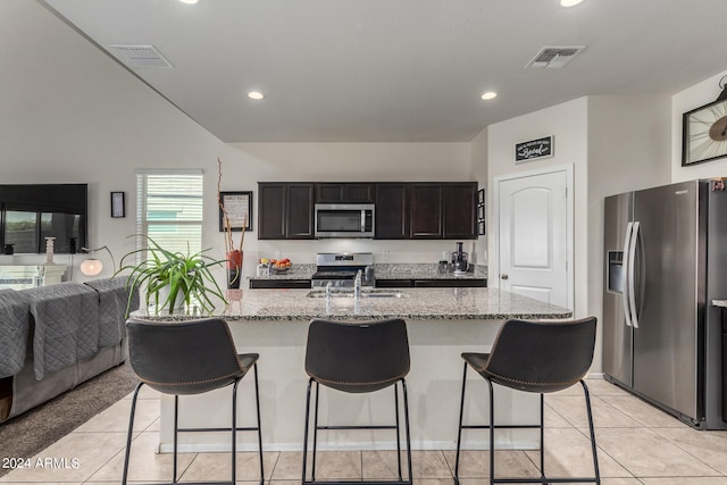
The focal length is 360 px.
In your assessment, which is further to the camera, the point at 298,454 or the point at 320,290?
the point at 320,290

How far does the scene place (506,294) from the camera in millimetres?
2434

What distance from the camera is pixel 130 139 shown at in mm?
4934

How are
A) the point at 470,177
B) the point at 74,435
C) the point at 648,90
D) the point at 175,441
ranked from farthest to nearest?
the point at 470,177, the point at 648,90, the point at 74,435, the point at 175,441

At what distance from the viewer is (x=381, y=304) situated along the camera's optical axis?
2055mm

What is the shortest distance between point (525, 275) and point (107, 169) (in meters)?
5.55

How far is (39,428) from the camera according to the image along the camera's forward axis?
7.79 ft

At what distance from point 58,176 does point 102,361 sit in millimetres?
3194

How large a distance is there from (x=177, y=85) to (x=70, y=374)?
2563 mm

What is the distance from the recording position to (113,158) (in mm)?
4949

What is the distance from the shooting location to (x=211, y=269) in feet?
16.0

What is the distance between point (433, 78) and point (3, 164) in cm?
596

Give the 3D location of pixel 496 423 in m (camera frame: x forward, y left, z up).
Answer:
(2.15, -0.80, -1.09)

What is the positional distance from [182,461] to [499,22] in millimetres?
3162

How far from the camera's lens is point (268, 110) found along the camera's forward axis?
11.9 ft

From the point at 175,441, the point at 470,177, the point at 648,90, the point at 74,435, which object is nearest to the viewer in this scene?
the point at 175,441

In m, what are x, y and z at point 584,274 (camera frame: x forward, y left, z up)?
(3.33, -2.06, -0.30)

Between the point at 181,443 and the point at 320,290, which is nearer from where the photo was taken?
the point at 181,443

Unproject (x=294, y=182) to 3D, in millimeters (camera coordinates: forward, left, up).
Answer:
(4586, 882, 772)

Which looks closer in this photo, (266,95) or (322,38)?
(322,38)

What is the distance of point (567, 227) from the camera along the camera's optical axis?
135 inches

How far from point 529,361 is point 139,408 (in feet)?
8.96

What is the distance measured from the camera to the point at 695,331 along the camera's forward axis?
2.40m
